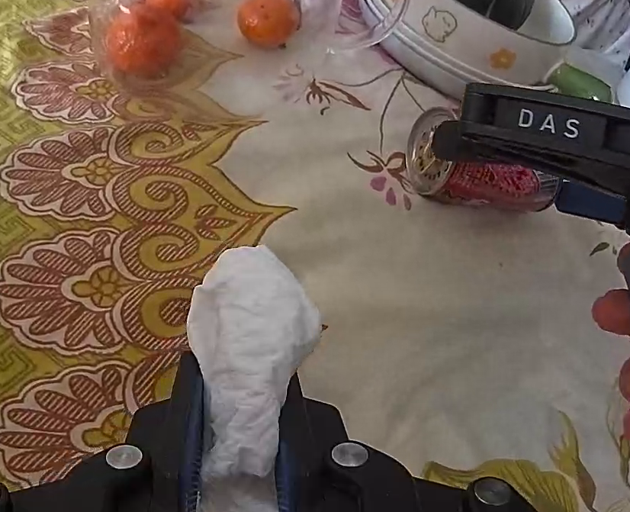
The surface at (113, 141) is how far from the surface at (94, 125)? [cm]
1.4
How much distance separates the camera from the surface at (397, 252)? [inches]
8.7
